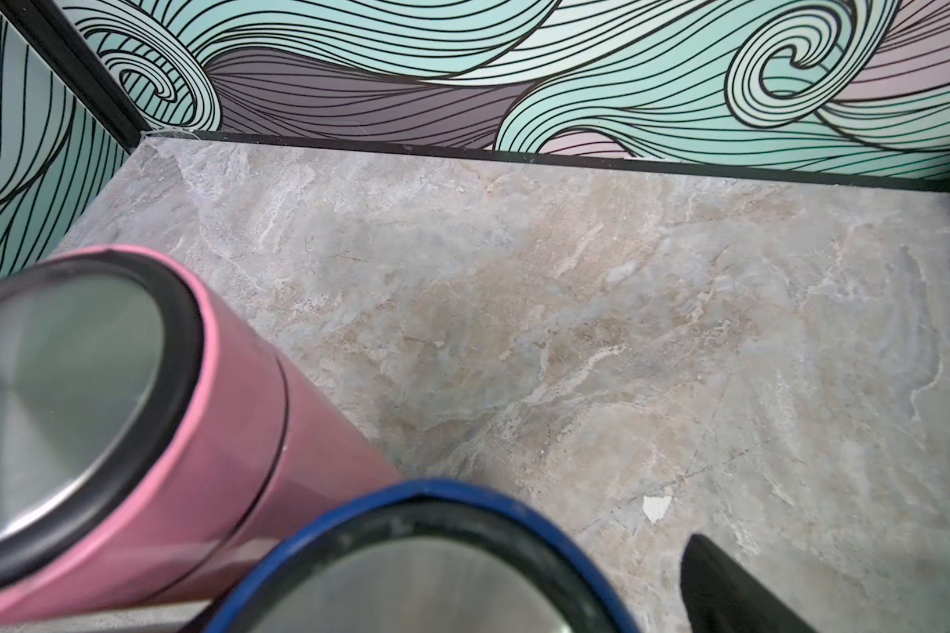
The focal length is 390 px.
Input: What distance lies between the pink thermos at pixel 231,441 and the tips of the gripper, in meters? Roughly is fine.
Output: I estimate 0.06m.
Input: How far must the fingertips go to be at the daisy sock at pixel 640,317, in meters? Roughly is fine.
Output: I don't see a daisy sock.
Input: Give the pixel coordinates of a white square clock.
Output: I can't answer that: there isn't a white square clock in the photo.
